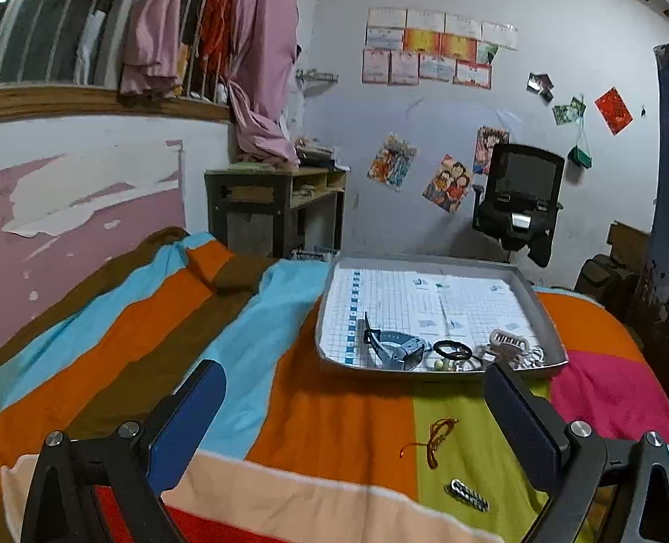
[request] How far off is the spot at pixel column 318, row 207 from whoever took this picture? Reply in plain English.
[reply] I'd say 238 centimetres.
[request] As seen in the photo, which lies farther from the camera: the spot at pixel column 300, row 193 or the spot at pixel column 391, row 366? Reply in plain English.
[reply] The spot at pixel column 300, row 193 is the more distant one.
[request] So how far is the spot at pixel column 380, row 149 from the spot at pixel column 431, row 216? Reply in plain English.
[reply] My estimate is 63 centimetres.
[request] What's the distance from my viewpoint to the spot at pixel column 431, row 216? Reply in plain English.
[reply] The camera is 222 centimetres from the spot at pixel column 431, row 216.
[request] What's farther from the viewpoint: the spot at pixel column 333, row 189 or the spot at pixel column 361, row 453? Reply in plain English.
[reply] Looks like the spot at pixel column 333, row 189.
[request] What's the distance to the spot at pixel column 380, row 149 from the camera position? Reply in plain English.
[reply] The depth is 215 centimetres.
